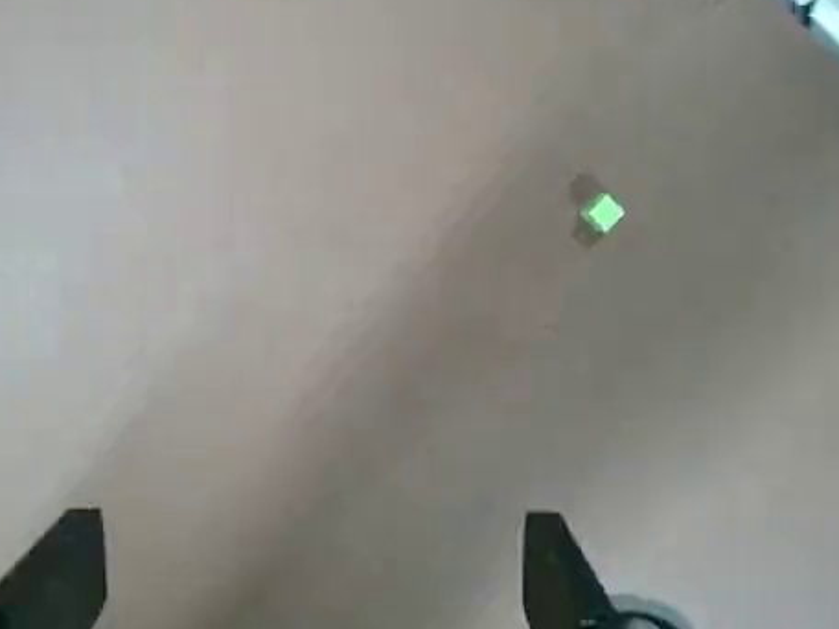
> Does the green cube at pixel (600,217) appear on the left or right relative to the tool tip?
right
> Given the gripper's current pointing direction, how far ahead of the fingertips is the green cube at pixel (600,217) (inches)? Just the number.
15.3
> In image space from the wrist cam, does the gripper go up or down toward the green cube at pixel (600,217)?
up
